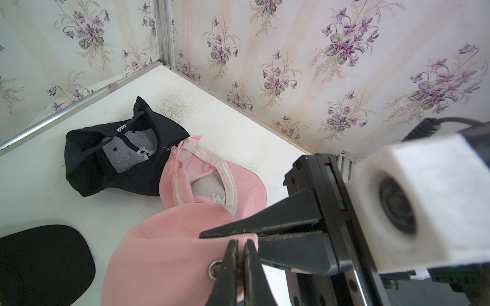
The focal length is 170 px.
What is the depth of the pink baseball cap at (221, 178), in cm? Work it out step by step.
Physical span ≈ 24.2 cm
Endpoints: (163, 169), (263, 185)
Span in the image = sqrt((263 - 163)^2 + (185 - 169)^2) = 101 px
Distance = focal length * physical span / span in the image = 170 * 24.2 / 101 = 40.7 cm
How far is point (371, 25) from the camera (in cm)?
38.0
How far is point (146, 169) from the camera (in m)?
0.39
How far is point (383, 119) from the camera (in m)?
0.49
